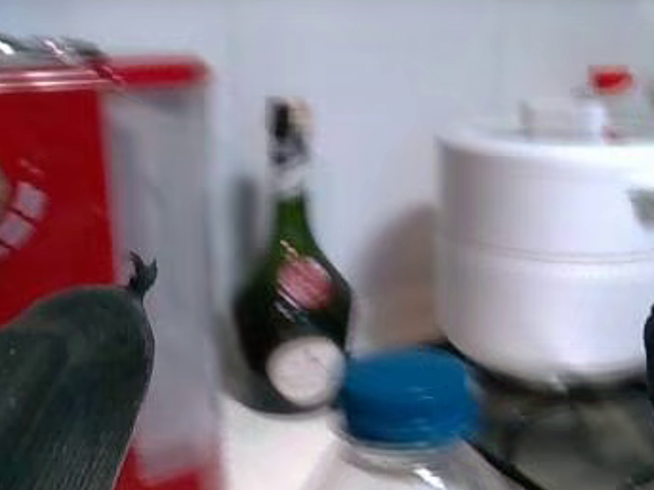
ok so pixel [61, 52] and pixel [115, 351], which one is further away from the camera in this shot pixel [61, 52]
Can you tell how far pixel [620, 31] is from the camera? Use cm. 87.8 centimeters
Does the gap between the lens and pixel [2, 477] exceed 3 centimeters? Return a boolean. true
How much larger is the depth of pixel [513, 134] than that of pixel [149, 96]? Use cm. 20.8 centimeters
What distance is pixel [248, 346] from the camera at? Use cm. 59.2 centimeters
